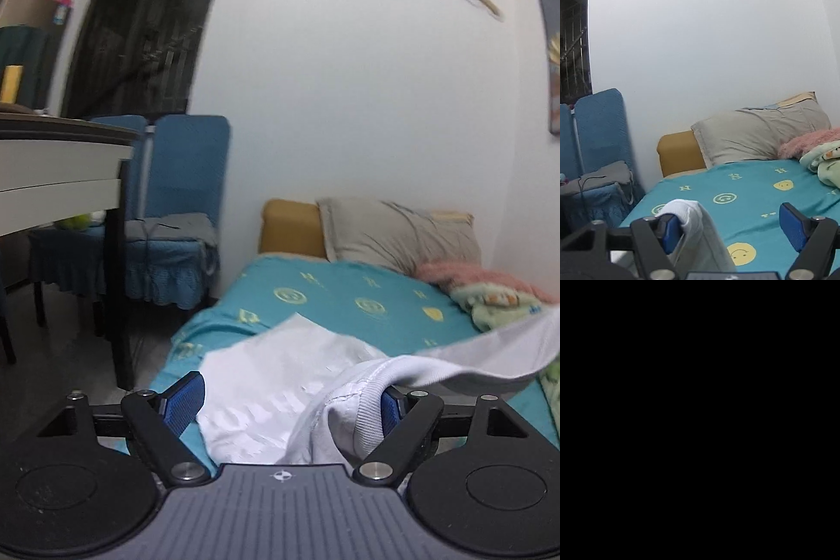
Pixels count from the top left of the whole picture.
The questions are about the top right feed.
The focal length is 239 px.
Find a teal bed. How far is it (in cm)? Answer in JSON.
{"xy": [751, 189], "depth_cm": 77.4}
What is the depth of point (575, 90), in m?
1.364
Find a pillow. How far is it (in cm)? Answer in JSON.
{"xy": [761, 141], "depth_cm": 110.0}
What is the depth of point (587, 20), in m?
1.196
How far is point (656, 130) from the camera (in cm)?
133.2
